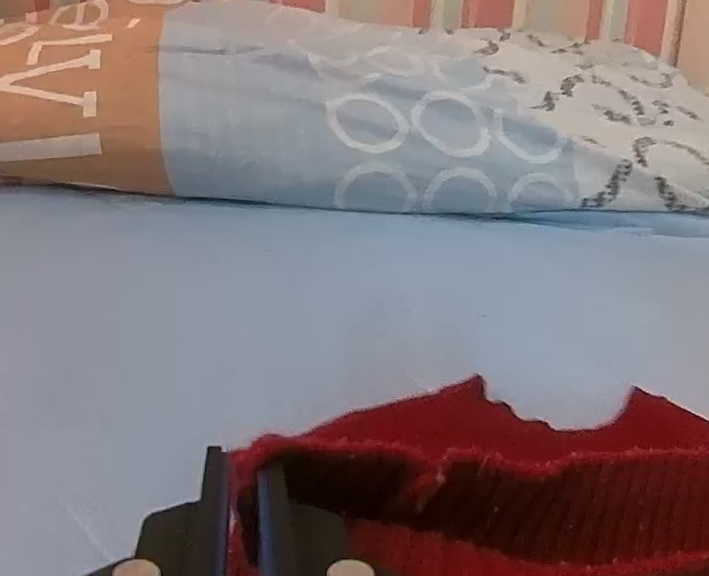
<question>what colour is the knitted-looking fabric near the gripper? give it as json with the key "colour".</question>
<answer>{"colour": "red"}</answer>
<question>Is the surface at (335, 162) or the surface at (660, 514) the nearer one?</question>
<answer>surface at (660, 514)</answer>
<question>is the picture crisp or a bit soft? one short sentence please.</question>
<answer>it's a bit soft and grainy, without much fine detail.</answer>
<question>The spot at (332, 114) and the surface at (660, 514): distance? Use millimetres.</question>
<answer>572</answer>
<question>Checking: how far is the surface at (249, 417) from my camera right now? Use millimetres.</question>
<answer>376</answer>
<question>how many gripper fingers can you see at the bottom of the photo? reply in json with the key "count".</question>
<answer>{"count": 2}</answer>
